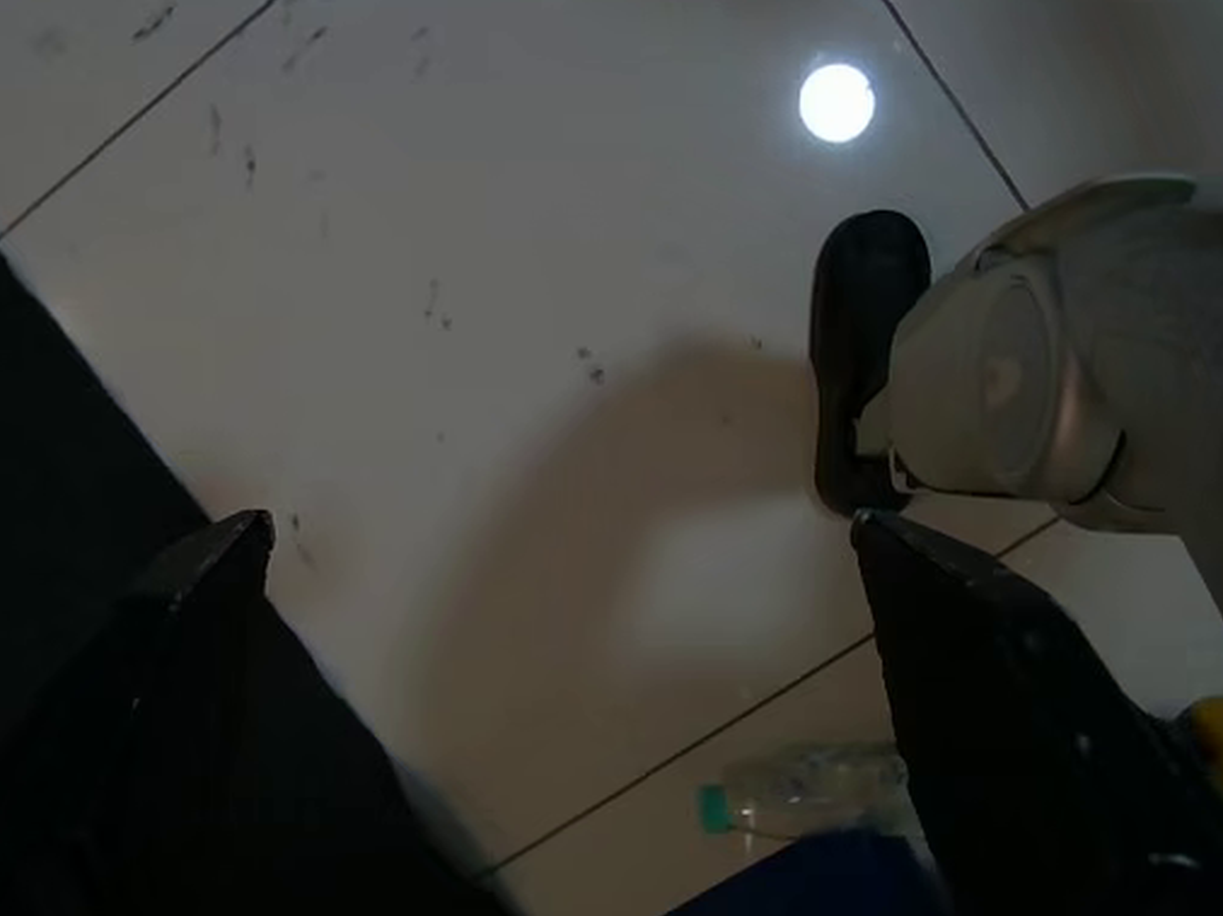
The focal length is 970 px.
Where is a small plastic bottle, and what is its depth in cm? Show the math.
Location: (806, 793)
Edges: (810, 831), (813, 742)
Size in the image = sqrt((813 - 810)**2 + (831 - 742)**2) = 89 px
Actual size ~ 5.3 cm
Depth = focal length * actual size / size in the image = 970 * 5.3 / 89 = 57.8 cm
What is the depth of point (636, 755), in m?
0.628
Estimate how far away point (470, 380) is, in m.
0.615
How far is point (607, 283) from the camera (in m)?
0.596
